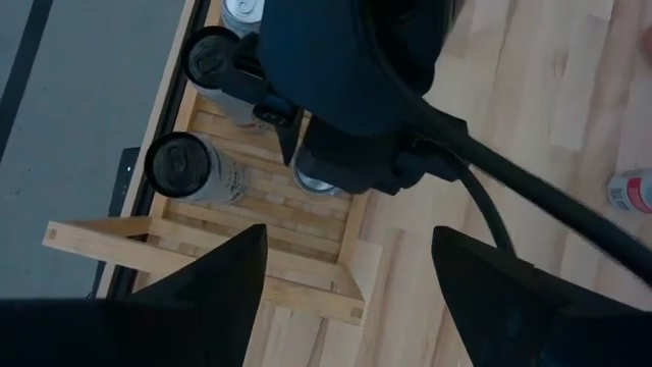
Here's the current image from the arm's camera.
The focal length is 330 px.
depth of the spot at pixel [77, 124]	1211 mm
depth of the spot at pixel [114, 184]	1194 mm
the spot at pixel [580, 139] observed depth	436 mm
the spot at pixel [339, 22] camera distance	99 mm
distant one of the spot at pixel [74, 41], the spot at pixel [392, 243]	the spot at pixel [74, 41]
